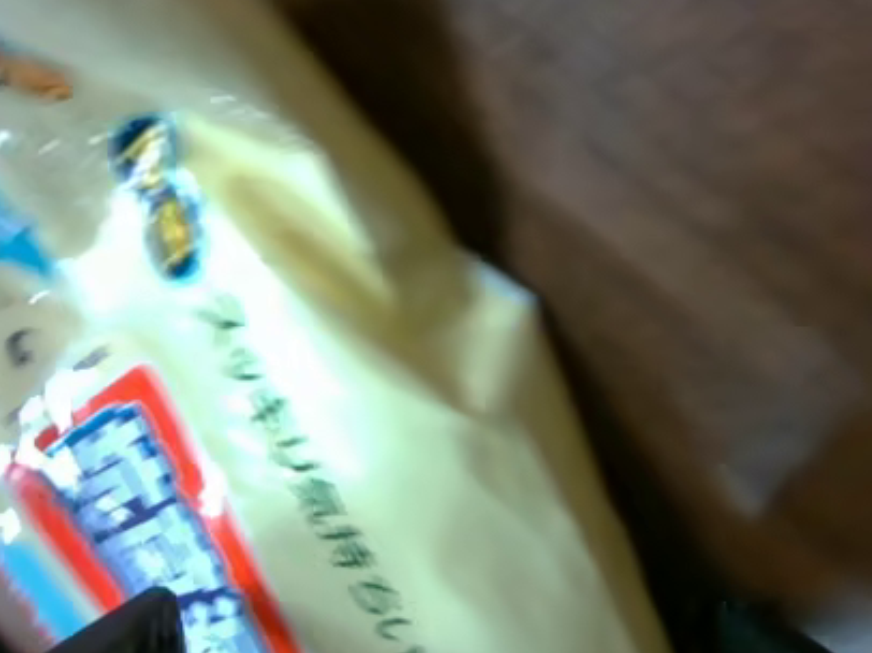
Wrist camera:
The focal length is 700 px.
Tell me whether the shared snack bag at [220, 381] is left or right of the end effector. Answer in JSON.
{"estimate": "left"}

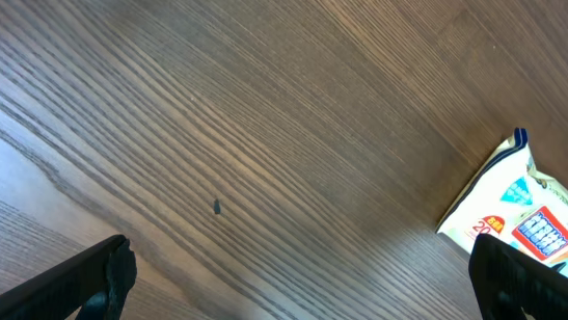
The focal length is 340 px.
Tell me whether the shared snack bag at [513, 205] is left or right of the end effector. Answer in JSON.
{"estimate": "right"}

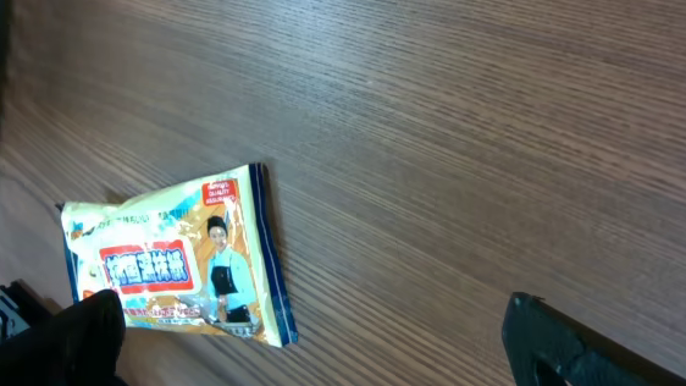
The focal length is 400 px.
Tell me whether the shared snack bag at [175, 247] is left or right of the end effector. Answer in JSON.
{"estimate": "left"}

